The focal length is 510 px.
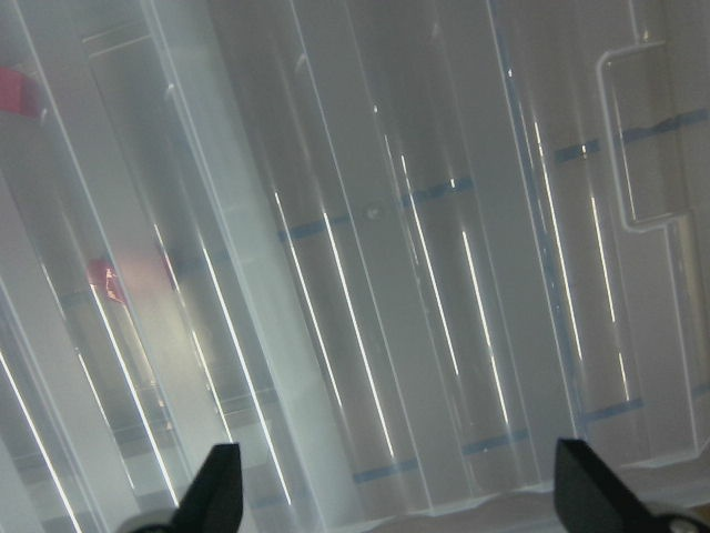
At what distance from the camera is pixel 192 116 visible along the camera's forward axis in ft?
0.831

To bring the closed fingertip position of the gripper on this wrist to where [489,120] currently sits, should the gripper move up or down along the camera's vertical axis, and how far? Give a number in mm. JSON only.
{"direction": "up", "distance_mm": 129}

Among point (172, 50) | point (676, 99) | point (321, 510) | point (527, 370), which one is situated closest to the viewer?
point (172, 50)

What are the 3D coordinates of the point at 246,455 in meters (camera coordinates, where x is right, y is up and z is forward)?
(-0.065, -0.109, 0.291)

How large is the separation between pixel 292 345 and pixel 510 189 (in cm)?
13.9

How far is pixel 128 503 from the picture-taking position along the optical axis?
298mm

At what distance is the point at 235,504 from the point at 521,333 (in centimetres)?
17.9

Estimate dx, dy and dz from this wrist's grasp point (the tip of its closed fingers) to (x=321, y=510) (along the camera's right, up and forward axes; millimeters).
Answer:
(-34, -83, 138)

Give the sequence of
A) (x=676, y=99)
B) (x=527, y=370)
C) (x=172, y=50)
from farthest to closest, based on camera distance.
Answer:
(x=676, y=99) > (x=527, y=370) > (x=172, y=50)

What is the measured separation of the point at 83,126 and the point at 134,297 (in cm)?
9.0

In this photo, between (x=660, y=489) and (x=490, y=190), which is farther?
(x=660, y=489)

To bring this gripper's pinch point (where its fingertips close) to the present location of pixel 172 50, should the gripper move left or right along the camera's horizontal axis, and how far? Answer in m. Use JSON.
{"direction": "left", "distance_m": 0.102}

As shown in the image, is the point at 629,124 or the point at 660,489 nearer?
the point at 660,489

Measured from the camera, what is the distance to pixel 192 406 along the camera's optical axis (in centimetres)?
28.5

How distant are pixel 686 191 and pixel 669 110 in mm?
70

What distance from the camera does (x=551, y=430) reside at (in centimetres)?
28.0

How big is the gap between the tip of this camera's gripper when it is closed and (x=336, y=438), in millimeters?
135

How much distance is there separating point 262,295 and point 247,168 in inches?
2.62

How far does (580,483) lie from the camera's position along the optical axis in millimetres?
128

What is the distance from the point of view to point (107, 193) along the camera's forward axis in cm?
26.2

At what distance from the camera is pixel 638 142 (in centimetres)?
42.5

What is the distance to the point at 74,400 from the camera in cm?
28.5

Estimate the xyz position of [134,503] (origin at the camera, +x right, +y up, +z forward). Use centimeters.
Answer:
(-13.3, -14.0, 29.8)

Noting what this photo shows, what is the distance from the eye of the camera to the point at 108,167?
0.259 metres

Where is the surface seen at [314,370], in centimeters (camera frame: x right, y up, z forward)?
(-2.6, -5.8, 27.9)

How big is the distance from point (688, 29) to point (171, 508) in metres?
0.508

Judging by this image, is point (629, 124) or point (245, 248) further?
point (629, 124)
